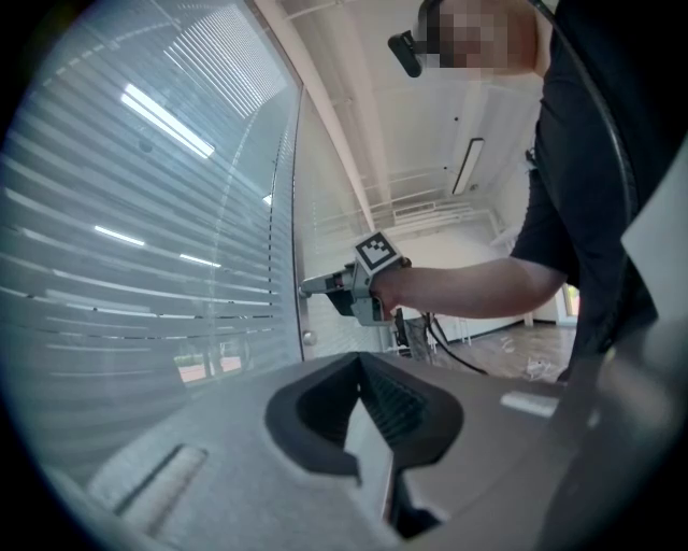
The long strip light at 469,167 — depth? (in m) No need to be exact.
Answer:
1.63 metres
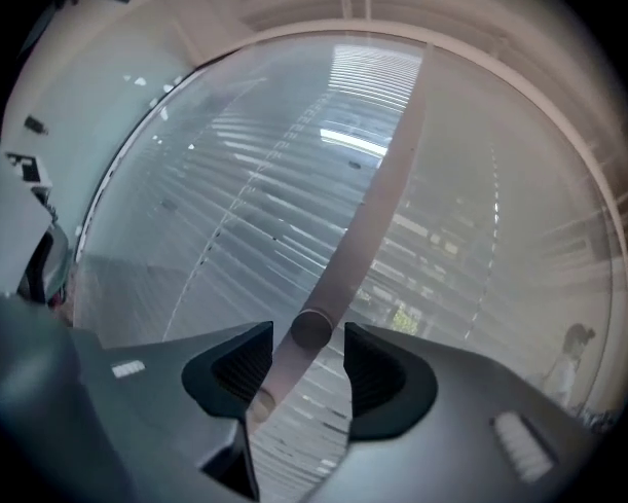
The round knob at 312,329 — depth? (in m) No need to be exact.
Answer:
0.11 metres
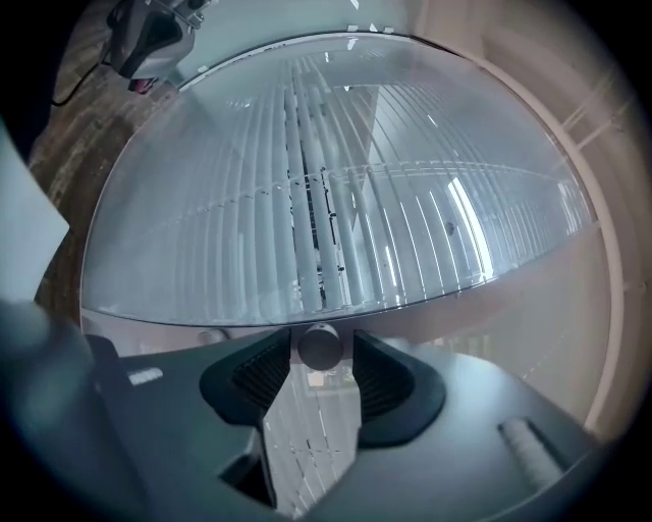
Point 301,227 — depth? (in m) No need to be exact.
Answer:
0.15 metres
